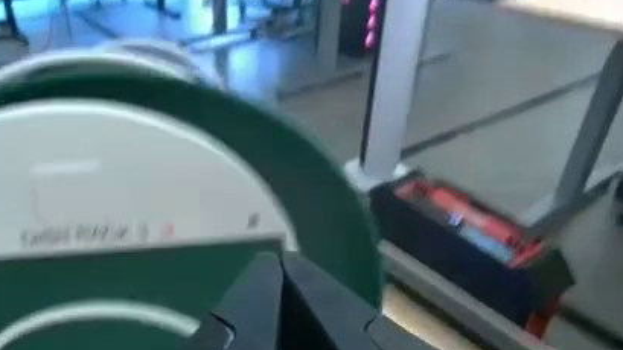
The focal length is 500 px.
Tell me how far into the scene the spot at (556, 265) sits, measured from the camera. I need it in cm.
120.6 centimetres
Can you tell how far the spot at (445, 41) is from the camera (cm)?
401.3 centimetres
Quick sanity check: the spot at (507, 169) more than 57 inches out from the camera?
yep
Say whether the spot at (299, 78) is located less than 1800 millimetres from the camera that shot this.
nope
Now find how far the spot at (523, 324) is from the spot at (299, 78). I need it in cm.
245.1 centimetres
